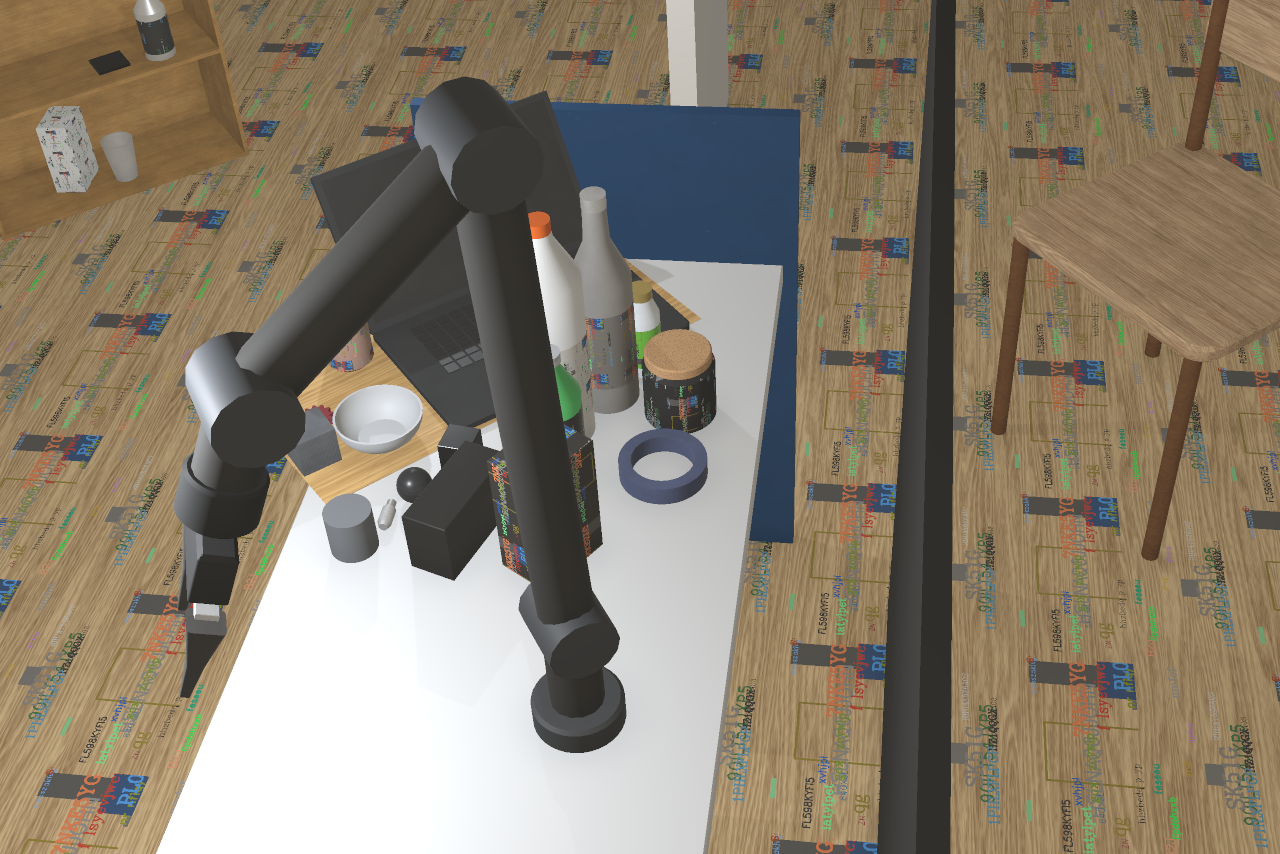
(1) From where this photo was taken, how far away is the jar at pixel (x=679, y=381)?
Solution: 6.5 ft
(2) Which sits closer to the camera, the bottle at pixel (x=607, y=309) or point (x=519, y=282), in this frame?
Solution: point (x=519, y=282)
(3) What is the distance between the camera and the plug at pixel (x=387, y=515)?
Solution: 6.3 ft
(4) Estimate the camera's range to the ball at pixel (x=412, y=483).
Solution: 6.3 ft
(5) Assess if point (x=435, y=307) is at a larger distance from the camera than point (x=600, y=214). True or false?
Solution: true
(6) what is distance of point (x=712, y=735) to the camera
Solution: 5.5 ft
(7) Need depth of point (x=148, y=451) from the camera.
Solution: 10.2 ft
